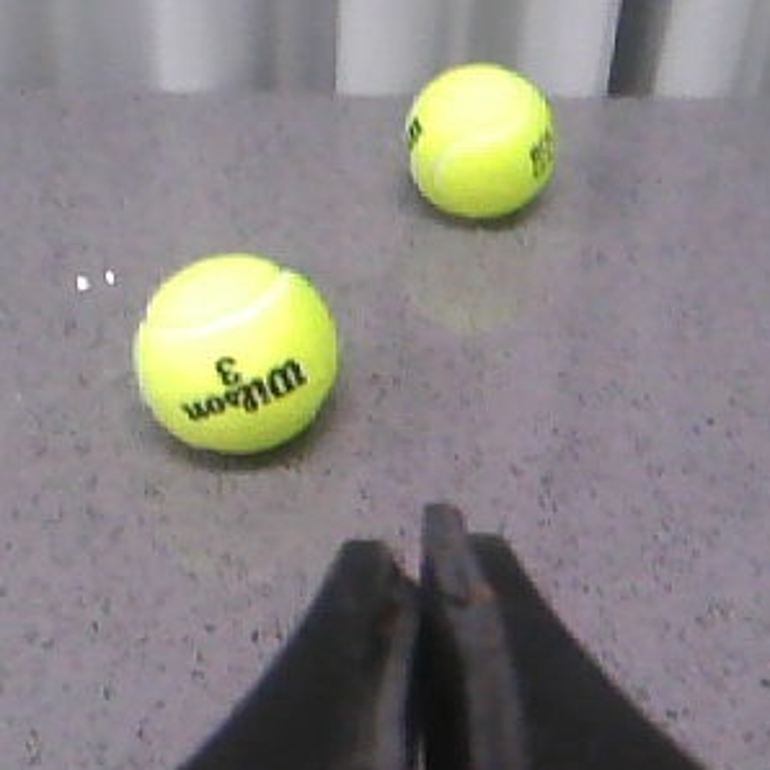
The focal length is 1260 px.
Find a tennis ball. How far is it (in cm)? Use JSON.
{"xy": [239, 339], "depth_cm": 40.5}
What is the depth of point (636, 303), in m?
0.526
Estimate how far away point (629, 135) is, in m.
0.650
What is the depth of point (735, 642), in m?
0.385
